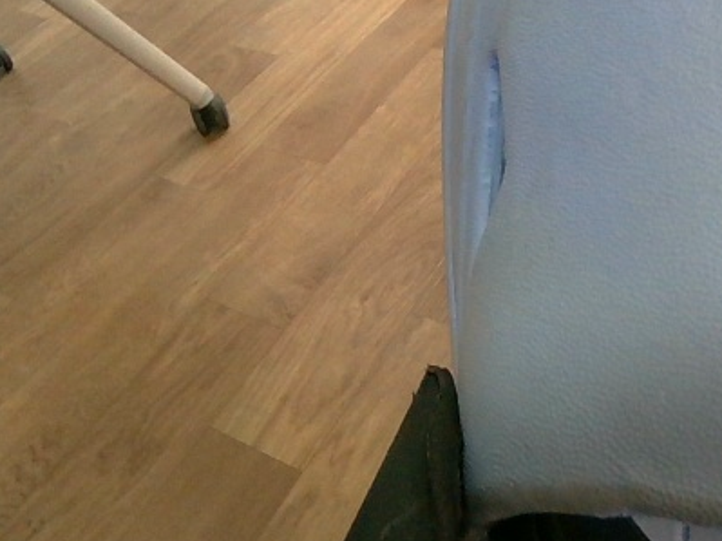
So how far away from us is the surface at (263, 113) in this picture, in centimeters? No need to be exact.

Close to 102cm.

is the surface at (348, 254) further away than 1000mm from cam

nope

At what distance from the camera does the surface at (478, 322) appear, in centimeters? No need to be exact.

Approximately 8cm.

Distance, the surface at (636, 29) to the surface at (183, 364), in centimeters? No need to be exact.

They're about 71cm apart.

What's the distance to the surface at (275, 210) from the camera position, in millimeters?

The surface at (275, 210) sits about 874mm away.

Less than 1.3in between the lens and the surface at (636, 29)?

nope

